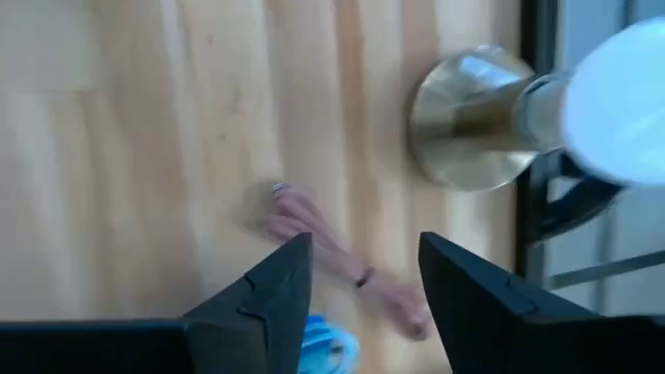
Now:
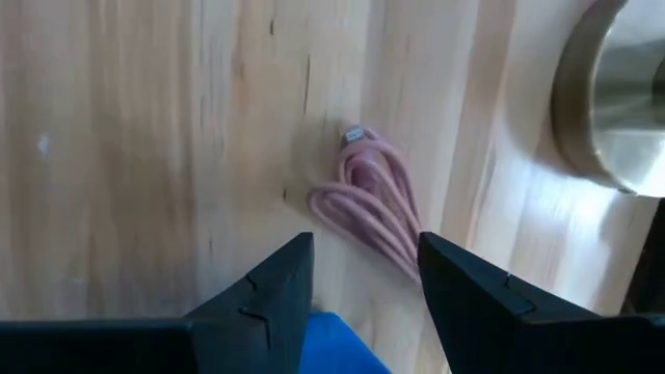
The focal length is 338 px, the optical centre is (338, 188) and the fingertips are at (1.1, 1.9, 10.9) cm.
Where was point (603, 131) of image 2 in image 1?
[436, 157]
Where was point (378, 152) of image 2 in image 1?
[295, 195]
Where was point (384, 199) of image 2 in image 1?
[305, 221]
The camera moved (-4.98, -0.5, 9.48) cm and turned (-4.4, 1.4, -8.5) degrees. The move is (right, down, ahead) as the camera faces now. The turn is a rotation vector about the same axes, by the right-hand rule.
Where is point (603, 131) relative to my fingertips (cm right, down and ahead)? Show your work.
Same point in image 1: (436, 157)
Lens distortion: small
Corrected for the turn = (436, 157) rotated by (4.4, -1.4, 8.5) degrees = (433, 145)
Shift in x = 433 - 603 = -170 px
Pixels from centre = 433 - 338 = 95 px
Depth = (focal length · move right - pixels from centre · move ahead) / shift = (338 · (-4.98) - 95 · 9.48) / (-170) = (-1683.24 - 900.6) / (-170) = -2583.84 / (-170) = 15.2 cm
Right of the camera ≈ 12.1 cm
Down from the camera ≈ -2.6 cm
From the fingertips = (right, down, depth) - fingertips = (12.1, -2.6, 15.2) - (1.1, 1.9, 10.9) = (11.0, -4.5, 4.3) cm
Would closing now pinch that exact spot? no
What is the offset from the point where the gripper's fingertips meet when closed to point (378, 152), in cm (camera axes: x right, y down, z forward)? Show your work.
Same point in image 1: (295, 195)
Lens distortion: small
Corrected for the turn = (295, 195) rotated by (4.4, -1.4, 8.5) degrees = (288, 162)
Shift in x = 288 - 378 = -90 px
Pixels from centre = 288 - 338 = -50 px
Depth = (focal length · move right - pixels from centre · move ahead) / shift = (338 · (-4.98) - (-50) · 9.48) / (-90) = (-1683.24 - (-474)) / (-90) = -1209.24 / (-90) = 13.4 cm
Right of the camera = (x - centre x) · depth / focal length = (378 - 338) · 13.4 / 338 = 1.6 cm
Down from the camera = (y - centre y) · depth / focal length = (152 - 188) · 13.4 / 338 = -1.4 cm
From the fingertips = (right, down, depth) - fingertips = (1.6, -1.4, 13.4) - (1.1, 1.9, 10.9) = (0.5, -3.3, 2.5) cm
Would closing now pinch that exact spot? no
